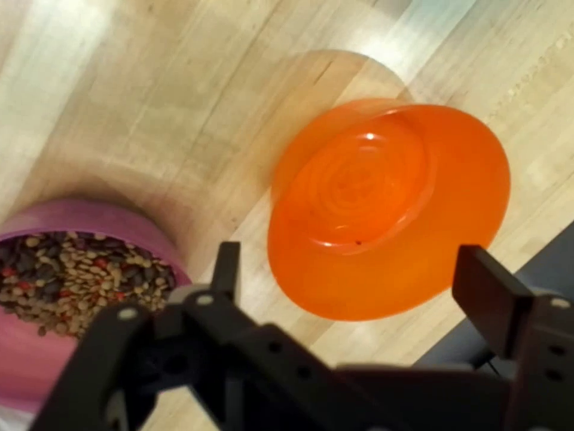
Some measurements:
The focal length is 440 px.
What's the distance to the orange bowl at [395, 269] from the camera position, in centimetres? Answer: 26.5
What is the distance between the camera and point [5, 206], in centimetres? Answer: 21.0
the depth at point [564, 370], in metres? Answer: 0.088
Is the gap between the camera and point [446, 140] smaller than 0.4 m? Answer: yep
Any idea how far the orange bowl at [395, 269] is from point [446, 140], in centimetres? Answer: 8.2
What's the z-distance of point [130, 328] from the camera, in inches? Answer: 4.0
